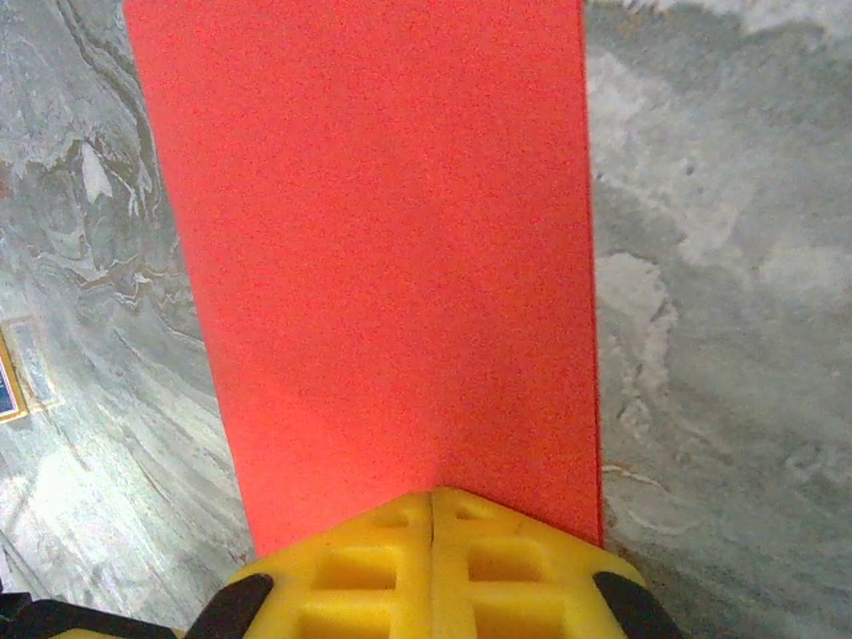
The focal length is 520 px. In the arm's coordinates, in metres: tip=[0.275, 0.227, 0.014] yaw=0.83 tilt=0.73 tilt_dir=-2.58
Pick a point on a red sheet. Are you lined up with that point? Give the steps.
Red sheet: pixel (374, 160)
Spot straight below the gripper: (440, 511)
Gap right in the image ≈ -0.011 m
Gap up in the image ≈ 0.062 m
Image right, in the arm's axes = (cos(yaw), sin(yaw)) = (cos(0.83), sin(0.83)) = (0.675, 0.738)
Image up, in the arm's axes = (-sin(yaw), cos(yaw)) = (-0.738, 0.675)
Move = gap right · image right + gap up · image up = -0.011 · (0.675, 0.738) + 0.062 · (-0.738, 0.675) = (-0.053, 0.034) m
New position = tip + move = (0.275, 0.227) + (-0.053, 0.034) = (0.222, 0.261) m
Length of the move = √((-0.053)² + 0.034²) = 0.063 m
Lined up (within 0.02 m)? 0.063 ≥ 0.02, so no
